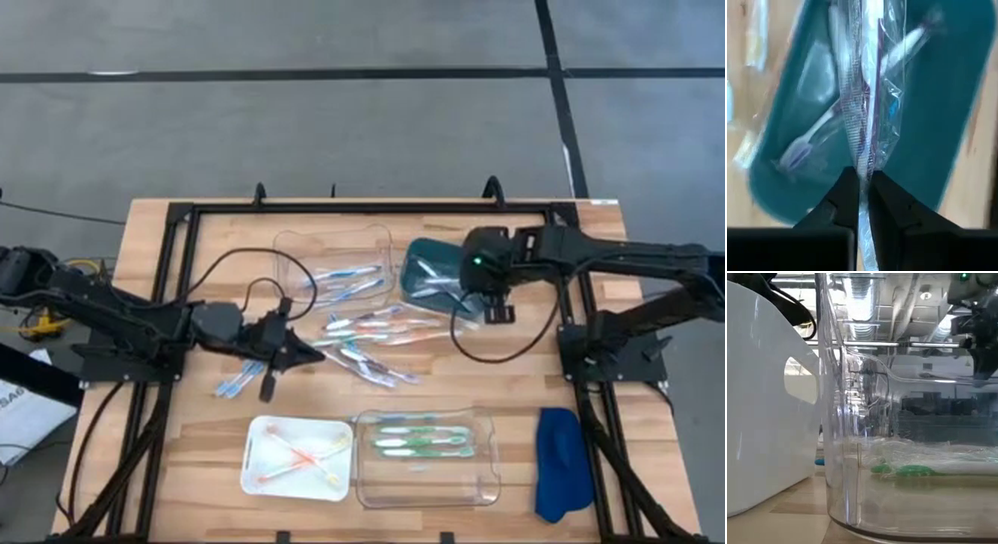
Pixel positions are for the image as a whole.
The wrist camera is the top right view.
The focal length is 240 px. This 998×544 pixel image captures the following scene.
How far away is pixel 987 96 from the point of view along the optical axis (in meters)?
0.306

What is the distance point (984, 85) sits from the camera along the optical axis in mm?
302

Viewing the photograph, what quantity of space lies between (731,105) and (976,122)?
269 millimetres

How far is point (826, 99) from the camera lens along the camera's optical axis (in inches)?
8.65

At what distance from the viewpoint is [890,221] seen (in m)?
0.069

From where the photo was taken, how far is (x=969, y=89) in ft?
0.659

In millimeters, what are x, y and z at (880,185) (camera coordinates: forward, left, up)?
(87, -6, -18)

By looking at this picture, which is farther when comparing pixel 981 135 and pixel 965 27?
pixel 981 135

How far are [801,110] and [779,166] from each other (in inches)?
2.11

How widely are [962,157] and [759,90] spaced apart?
0.239m

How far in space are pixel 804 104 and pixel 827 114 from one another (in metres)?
0.023

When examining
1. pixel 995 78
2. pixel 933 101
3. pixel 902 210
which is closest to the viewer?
pixel 902 210

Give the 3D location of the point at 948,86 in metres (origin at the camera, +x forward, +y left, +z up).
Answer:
(0.217, -0.073, 0.042)

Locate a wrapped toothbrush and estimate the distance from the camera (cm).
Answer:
(859, 98), 11.5 cm

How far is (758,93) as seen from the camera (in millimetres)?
203

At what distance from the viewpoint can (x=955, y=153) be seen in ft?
0.644

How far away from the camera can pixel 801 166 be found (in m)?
0.217

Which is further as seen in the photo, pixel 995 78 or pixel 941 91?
pixel 995 78
